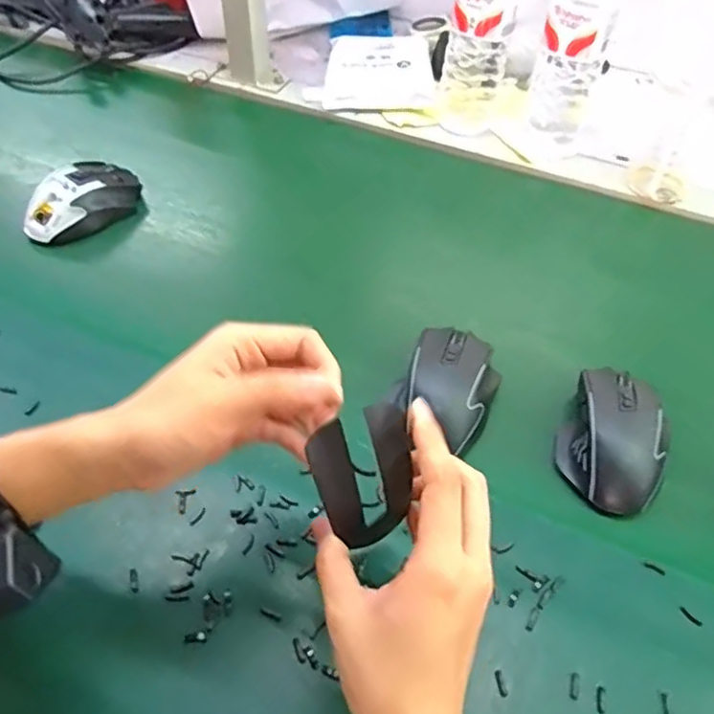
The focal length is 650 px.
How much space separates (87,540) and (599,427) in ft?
1.142

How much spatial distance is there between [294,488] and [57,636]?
163 mm

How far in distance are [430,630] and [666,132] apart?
2.268 feet

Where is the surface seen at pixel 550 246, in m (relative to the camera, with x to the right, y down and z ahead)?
(0.231, -0.132, 0.768)

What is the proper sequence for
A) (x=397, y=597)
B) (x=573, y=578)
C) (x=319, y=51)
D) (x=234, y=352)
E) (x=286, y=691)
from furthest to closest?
1. (x=319, y=51)
2. (x=573, y=578)
3. (x=286, y=691)
4. (x=234, y=352)
5. (x=397, y=597)

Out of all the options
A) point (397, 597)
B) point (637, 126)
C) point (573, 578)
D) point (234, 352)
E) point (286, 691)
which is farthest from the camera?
point (637, 126)

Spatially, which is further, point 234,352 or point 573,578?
point 573,578

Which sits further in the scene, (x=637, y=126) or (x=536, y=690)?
(x=637, y=126)

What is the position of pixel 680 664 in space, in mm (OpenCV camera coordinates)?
(189, 179, 376)

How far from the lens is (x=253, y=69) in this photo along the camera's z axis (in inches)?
30.99

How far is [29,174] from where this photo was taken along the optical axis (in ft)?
2.239

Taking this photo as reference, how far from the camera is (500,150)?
0.740 meters

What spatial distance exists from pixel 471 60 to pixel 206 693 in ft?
2.056

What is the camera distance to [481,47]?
26.13 inches

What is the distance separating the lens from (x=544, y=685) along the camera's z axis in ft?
1.205

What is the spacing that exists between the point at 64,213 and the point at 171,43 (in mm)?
378

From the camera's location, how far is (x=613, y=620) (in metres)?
0.393

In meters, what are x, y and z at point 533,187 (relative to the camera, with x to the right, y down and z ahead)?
(0.206, -0.198, 0.753)

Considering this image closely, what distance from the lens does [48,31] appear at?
831 millimetres

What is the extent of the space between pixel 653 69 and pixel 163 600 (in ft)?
2.814

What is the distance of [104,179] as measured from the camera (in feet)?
2.039

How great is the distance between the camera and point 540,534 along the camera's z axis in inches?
16.85

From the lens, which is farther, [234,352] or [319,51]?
[319,51]
